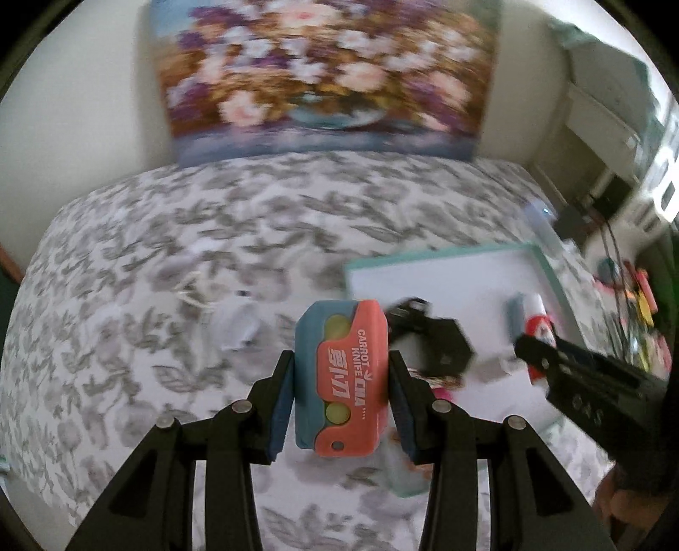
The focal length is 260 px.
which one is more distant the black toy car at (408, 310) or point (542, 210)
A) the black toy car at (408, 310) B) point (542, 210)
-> B)
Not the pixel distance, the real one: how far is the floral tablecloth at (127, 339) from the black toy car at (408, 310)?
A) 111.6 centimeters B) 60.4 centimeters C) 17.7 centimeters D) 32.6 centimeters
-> D)
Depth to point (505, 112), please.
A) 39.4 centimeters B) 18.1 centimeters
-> A)
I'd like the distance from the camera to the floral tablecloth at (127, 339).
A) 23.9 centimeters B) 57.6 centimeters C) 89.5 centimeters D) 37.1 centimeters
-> A)
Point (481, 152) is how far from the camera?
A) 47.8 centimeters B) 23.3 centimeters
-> A)
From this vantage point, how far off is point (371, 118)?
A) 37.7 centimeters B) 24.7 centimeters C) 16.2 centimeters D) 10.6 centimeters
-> A)
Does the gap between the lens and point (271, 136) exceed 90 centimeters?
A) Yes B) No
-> B)
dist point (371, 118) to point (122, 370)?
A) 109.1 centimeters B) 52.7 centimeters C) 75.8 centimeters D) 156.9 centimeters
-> B)
